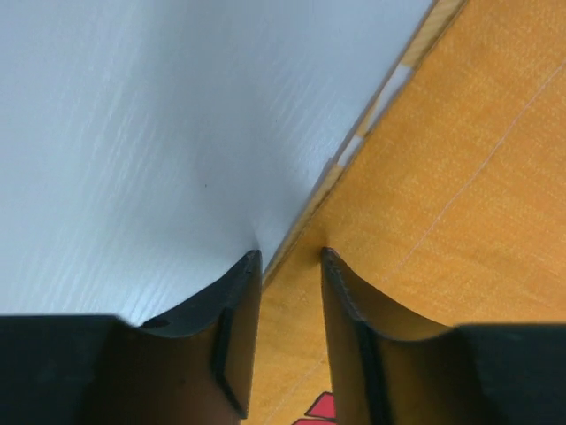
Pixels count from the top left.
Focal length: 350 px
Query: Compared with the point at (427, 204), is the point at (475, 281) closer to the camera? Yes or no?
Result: No
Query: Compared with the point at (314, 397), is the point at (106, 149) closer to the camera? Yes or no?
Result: Yes
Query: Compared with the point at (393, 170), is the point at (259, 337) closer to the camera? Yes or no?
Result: No
